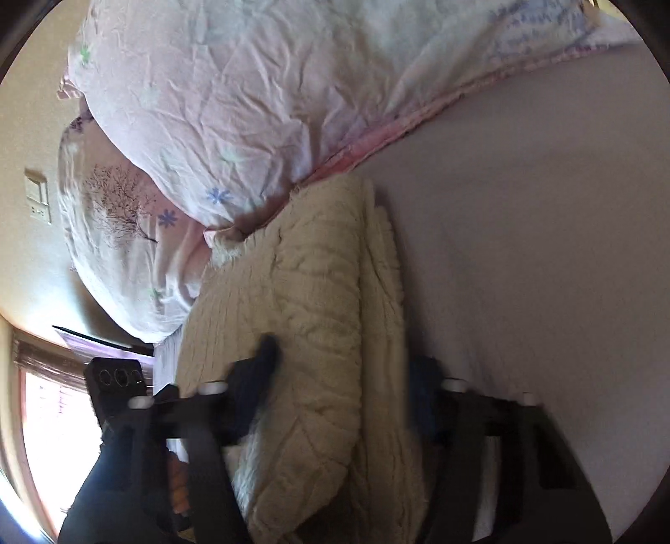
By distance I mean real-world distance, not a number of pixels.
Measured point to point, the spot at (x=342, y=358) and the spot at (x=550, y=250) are 9.5 centimeters apart.
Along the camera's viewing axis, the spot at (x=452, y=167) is 11.9 centimeters out.
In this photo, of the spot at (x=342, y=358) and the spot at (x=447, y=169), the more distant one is the spot at (x=447, y=169).
